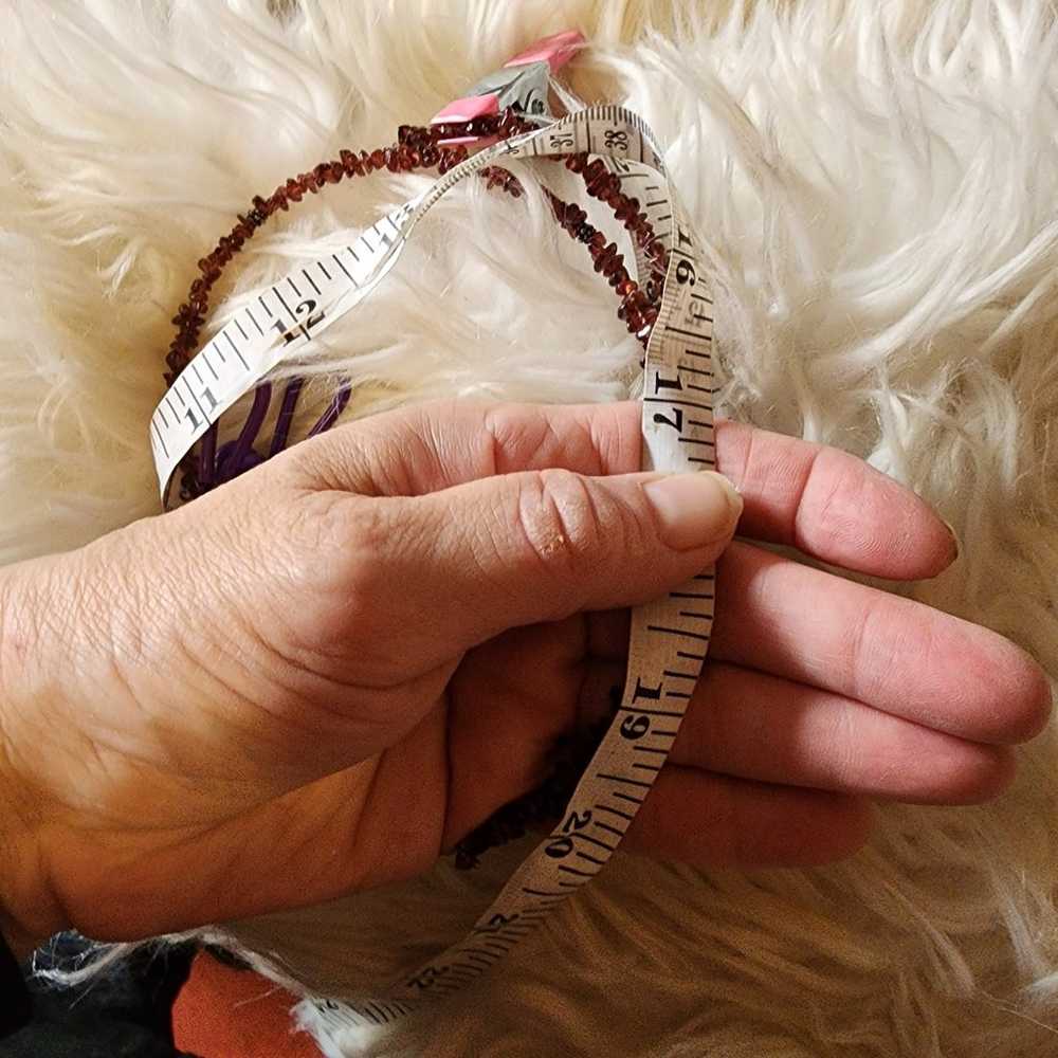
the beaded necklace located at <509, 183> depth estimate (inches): 15.7
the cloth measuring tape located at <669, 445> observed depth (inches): 14.5
